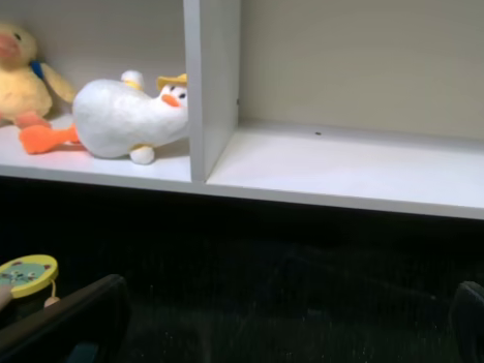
How far is the divider near <210, 84> from the fingertips, broken down into sideways, up-down and forward-back? -> That's 7.7 cm left, 0.5 cm up and 23.6 cm forward.
how far to the rattle drum near <19, 277> from the fingertips -> About 31.2 cm.
